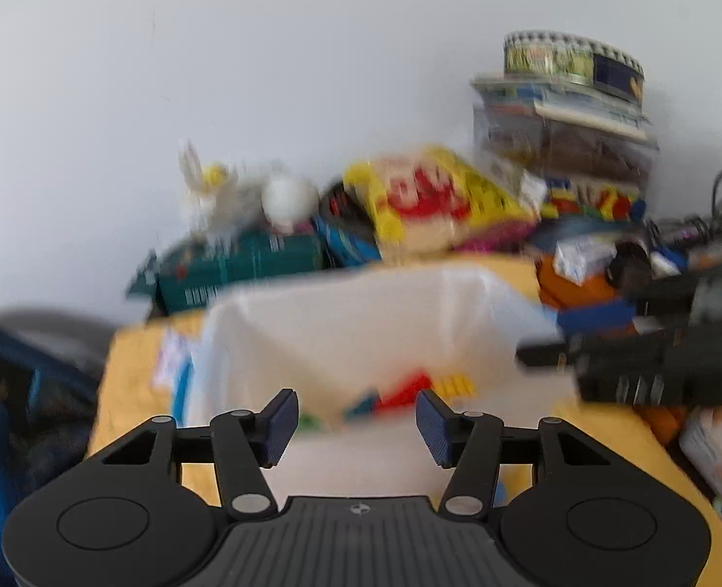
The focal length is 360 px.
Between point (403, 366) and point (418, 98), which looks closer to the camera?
point (403, 366)

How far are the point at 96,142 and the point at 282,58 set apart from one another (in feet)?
1.263

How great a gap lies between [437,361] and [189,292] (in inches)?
14.79

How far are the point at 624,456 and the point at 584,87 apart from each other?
0.483m

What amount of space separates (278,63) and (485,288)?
1.730ft

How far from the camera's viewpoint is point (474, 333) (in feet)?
1.214

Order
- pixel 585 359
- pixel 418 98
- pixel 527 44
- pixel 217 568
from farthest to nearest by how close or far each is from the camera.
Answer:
pixel 418 98 → pixel 527 44 → pixel 585 359 → pixel 217 568

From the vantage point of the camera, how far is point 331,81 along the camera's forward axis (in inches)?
22.84

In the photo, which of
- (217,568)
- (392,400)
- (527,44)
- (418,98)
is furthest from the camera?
(418,98)

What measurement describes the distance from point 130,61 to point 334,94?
1.310ft

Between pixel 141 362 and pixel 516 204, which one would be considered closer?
pixel 141 362

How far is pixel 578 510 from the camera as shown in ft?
0.163

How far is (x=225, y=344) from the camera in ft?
0.935

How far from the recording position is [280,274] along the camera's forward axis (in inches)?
21.07

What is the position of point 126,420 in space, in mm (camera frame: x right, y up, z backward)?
(-251, -133, -310)

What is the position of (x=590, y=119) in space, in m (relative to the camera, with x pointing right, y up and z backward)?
(0.329, 0.256, -0.398)

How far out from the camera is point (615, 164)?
0.503 meters

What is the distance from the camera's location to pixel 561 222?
51.9 centimetres

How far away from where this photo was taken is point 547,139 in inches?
17.65

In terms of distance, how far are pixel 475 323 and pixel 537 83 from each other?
373 mm

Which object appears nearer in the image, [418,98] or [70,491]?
[70,491]

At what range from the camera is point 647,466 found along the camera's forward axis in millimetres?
258

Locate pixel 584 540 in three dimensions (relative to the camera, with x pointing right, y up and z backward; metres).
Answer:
(0.039, -0.041, -0.042)
